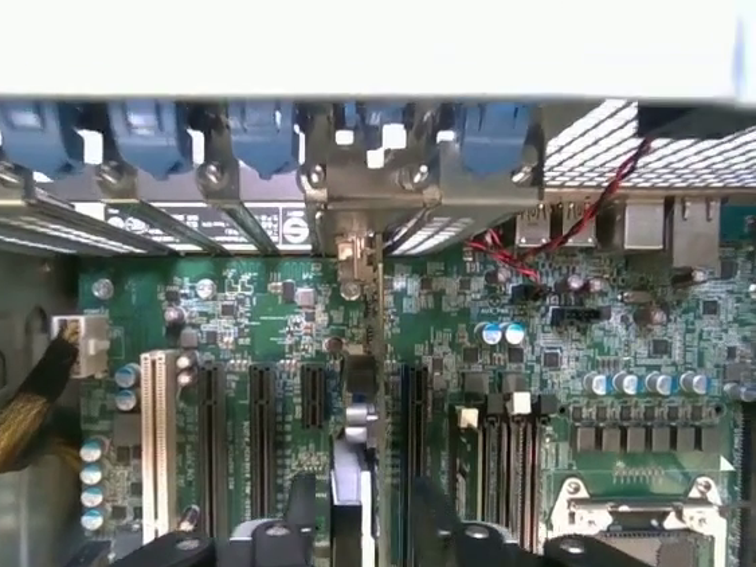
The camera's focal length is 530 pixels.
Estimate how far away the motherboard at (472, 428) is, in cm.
21.7
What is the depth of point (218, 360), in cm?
21.4
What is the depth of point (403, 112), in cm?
9.8
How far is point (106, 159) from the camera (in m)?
0.102
